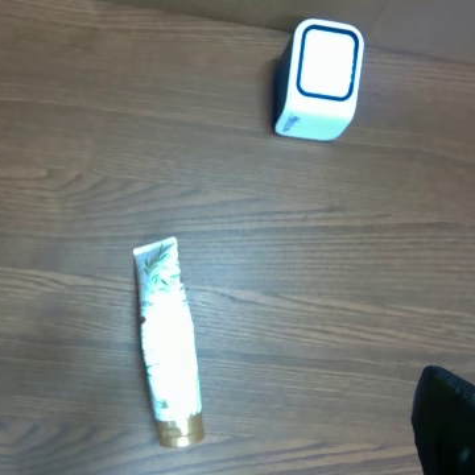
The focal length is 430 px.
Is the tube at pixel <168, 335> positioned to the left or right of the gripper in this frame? Left.
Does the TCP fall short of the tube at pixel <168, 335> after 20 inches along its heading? No.
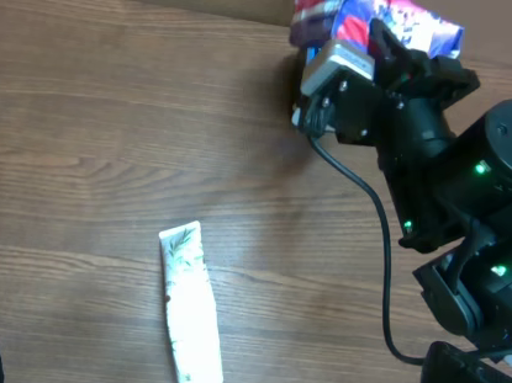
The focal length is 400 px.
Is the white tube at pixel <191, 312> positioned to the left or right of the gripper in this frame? Left.
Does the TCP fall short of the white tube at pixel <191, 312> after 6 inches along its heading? Yes.
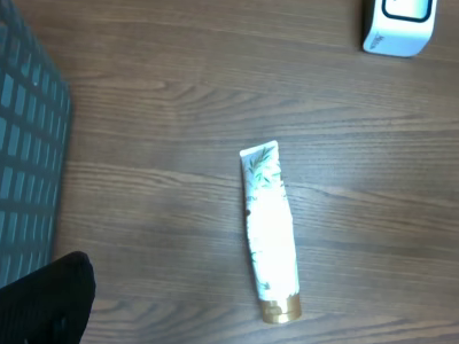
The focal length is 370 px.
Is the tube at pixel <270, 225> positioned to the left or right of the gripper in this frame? Left.
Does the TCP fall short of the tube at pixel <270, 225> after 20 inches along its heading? No.
